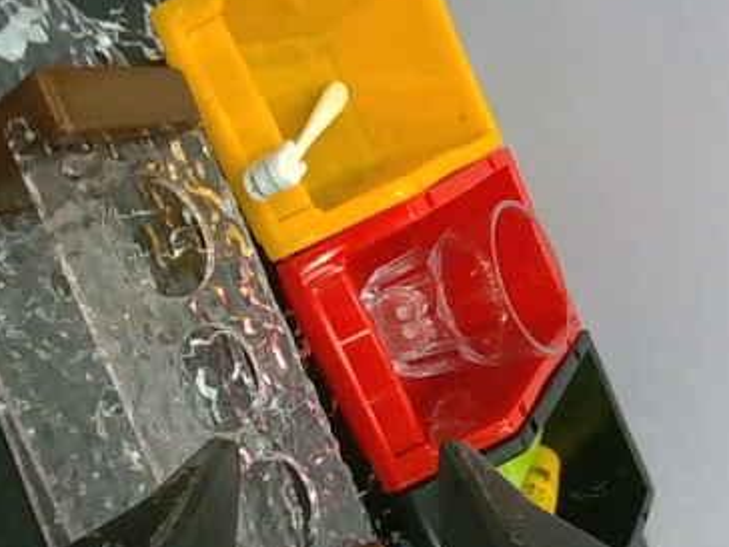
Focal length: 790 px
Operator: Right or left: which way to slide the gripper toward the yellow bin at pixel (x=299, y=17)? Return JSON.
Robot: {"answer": "left"}
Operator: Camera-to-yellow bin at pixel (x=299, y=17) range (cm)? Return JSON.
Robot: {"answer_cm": 41.8}
